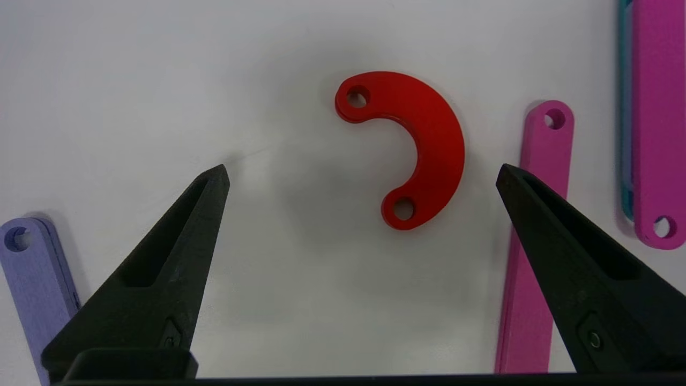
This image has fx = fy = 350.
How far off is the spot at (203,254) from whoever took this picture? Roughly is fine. ~10 cm
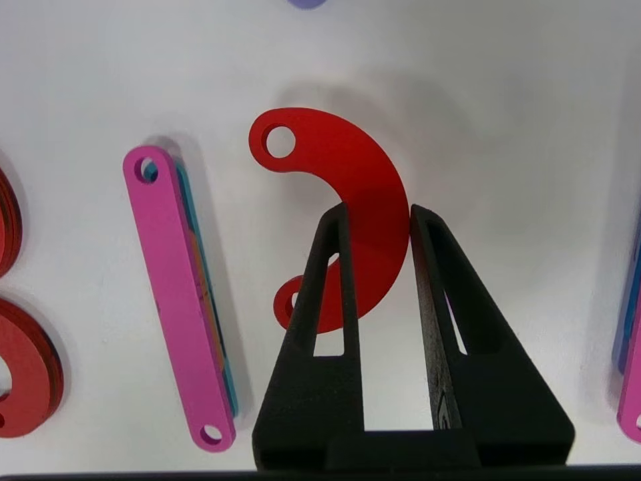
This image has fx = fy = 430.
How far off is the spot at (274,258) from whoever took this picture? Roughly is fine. ~17 cm
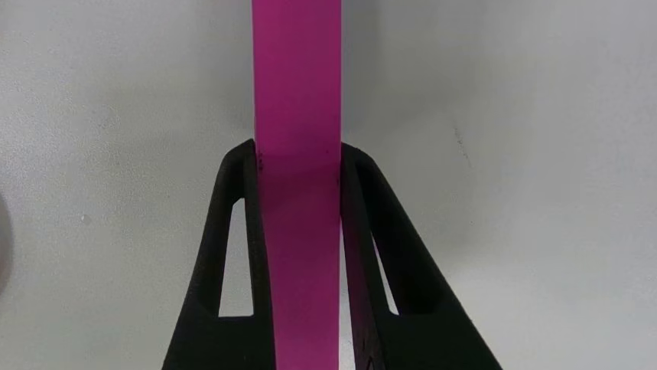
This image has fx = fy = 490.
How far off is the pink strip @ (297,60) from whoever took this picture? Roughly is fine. ~11 cm
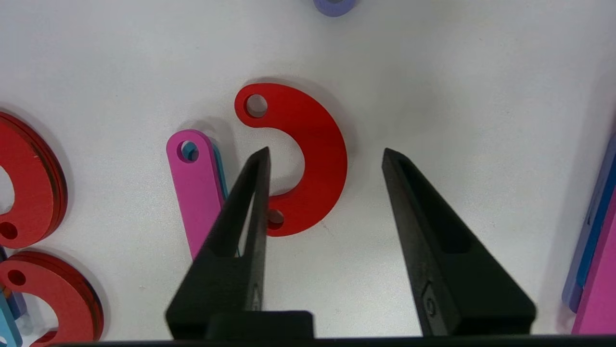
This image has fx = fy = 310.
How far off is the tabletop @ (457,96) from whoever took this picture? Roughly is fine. ~13 cm
